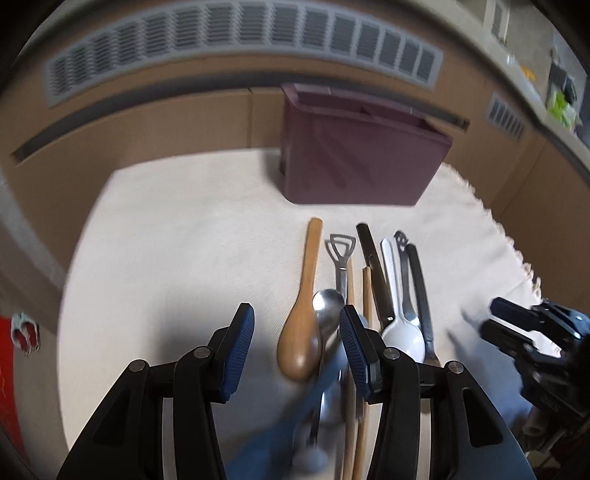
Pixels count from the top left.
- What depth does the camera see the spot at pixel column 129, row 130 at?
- 21.2 cm.
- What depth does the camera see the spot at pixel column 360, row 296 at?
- 17.9 cm.
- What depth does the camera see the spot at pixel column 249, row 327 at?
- 10.7 cm.
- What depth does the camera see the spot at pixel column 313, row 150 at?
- 18.4 cm.
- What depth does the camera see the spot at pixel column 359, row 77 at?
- 23.9 cm.
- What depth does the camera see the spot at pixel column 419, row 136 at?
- 17.9 cm.
